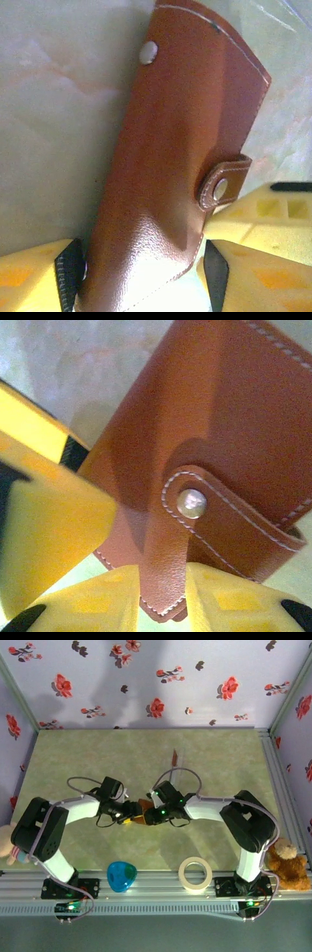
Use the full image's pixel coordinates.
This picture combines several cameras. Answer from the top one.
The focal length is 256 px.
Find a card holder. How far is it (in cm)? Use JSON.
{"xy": [178, 149], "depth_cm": 8.1}
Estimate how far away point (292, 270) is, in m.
0.068
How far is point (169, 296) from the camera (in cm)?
15.3
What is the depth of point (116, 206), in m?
0.079
